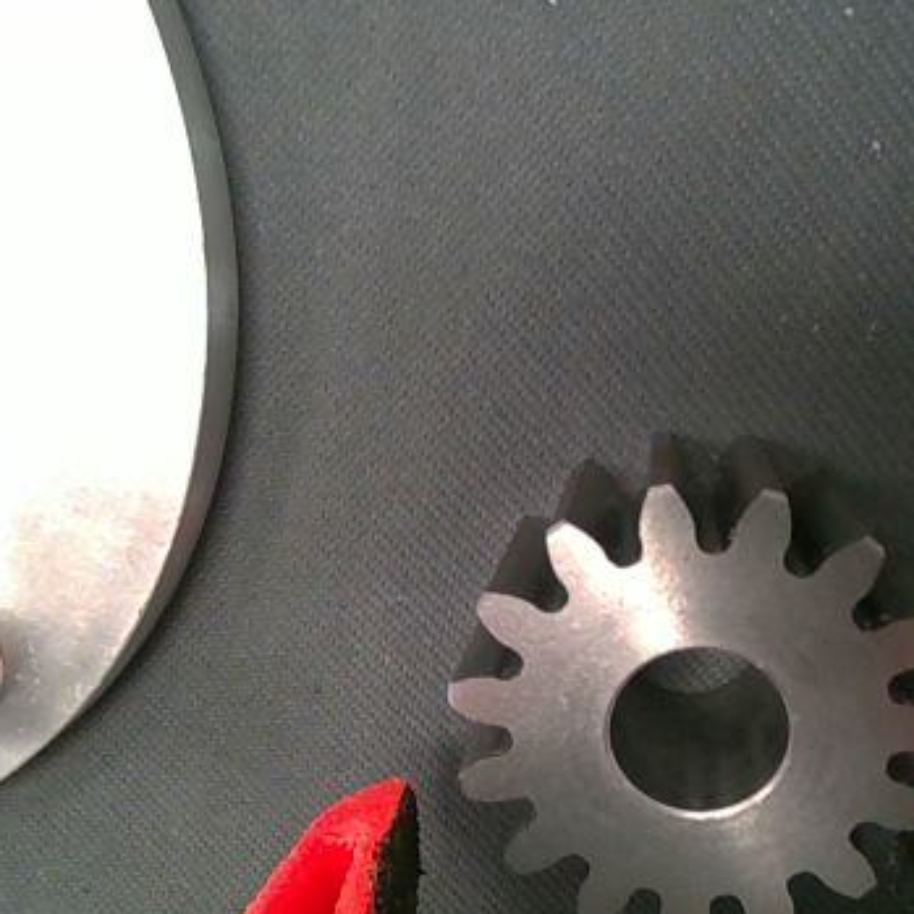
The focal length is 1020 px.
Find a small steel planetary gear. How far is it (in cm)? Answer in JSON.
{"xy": [705, 724], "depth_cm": 9.5}
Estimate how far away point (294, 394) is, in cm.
10.2
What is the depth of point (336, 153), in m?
0.095
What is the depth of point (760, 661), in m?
0.080
